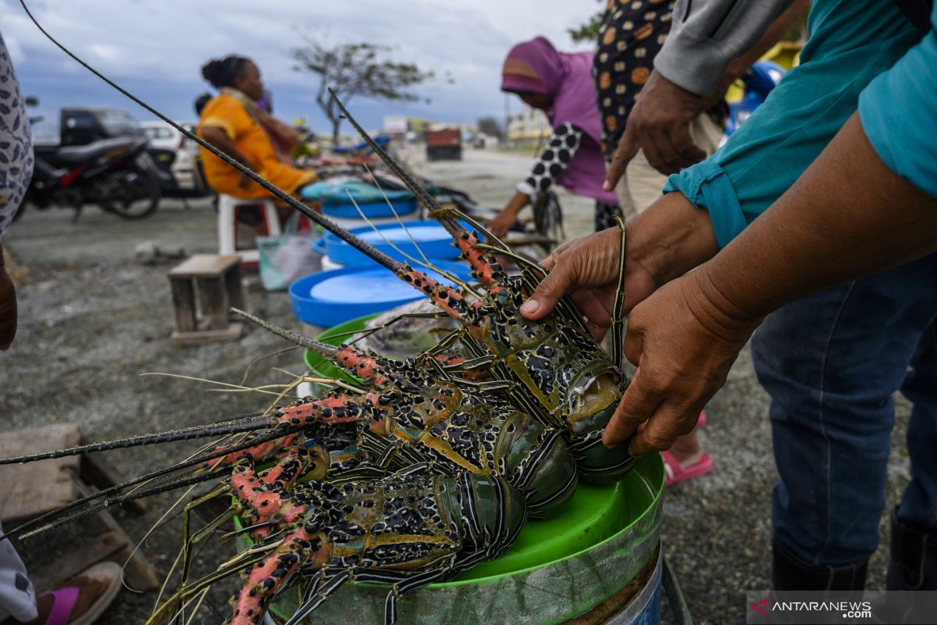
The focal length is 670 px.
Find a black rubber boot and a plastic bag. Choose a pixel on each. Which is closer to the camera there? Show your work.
Black rubber boot: pixel (814, 573), depth ≈ 113.8 cm
Plastic bag: pixel (286, 258), depth ≈ 262.0 cm
Compare the depths: 113.8 < 262.0
Closer to the camera: black rubber boot
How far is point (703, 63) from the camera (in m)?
1.154
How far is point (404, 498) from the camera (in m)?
0.769
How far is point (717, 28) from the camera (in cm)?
112.3
